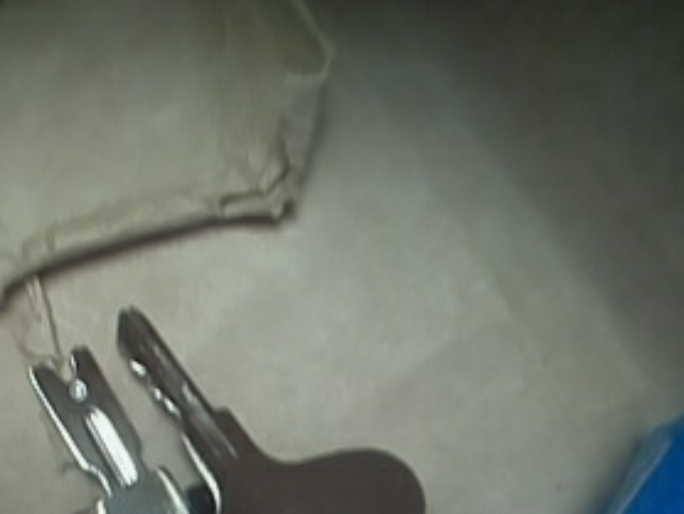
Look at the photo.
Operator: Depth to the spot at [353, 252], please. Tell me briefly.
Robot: The spot at [353, 252] sits about 0.12 meters away.
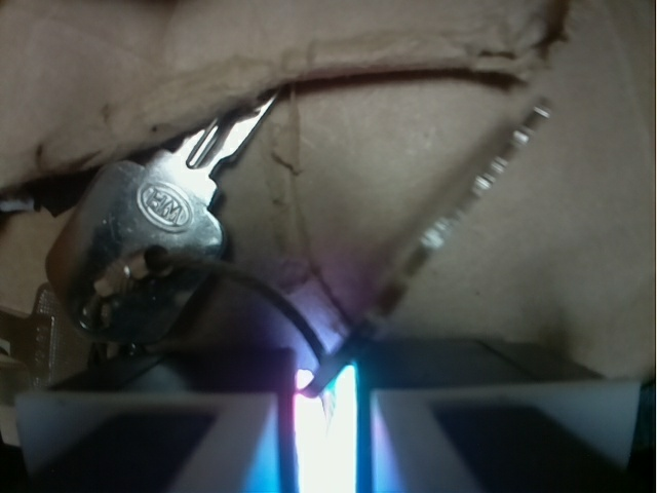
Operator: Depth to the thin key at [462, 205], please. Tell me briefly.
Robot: The thin key at [462, 205] sits about 0.05 meters away.
